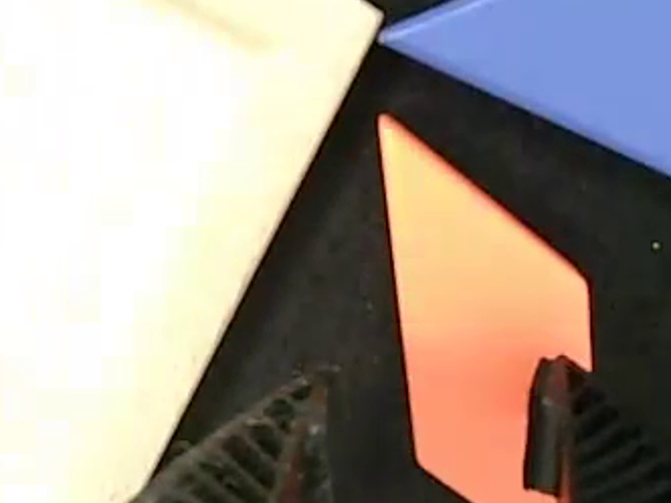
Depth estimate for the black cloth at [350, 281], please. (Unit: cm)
13 cm
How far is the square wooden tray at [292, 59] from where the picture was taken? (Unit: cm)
12 cm
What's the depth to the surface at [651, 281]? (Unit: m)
0.13 m
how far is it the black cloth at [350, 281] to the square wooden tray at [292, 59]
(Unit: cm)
3 cm
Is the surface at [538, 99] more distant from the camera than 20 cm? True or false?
false
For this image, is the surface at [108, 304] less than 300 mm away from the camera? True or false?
true
